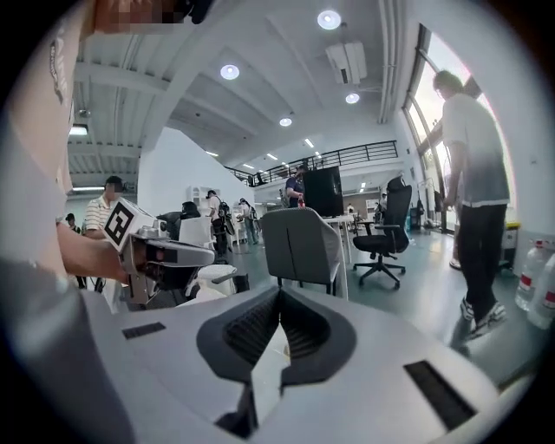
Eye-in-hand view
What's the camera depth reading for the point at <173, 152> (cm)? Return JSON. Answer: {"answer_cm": 251}
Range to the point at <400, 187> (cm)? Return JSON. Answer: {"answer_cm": 109}
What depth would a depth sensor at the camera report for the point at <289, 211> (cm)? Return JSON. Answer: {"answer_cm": 61}
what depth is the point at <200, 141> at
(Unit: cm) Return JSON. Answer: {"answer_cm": 551}
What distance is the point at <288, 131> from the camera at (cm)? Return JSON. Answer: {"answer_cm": 549}
